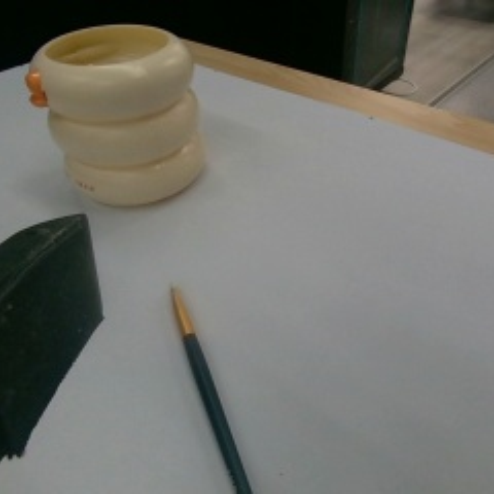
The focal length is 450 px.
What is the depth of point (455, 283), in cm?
26.0
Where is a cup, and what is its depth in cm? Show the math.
Pixel: (120, 108)
Edges: (48, 125), (197, 105)
Size in the image = √((197 − 48)² + (125 − 105)²) = 150 px
True size ≈ 9.6 cm
Depth = focal length × true size ÷ size in the image = 450 × 9.6 ÷ 150 = 28.8 cm
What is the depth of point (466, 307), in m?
0.25
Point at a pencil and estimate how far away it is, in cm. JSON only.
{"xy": [206, 394], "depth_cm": 20.6}
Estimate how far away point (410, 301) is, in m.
0.25
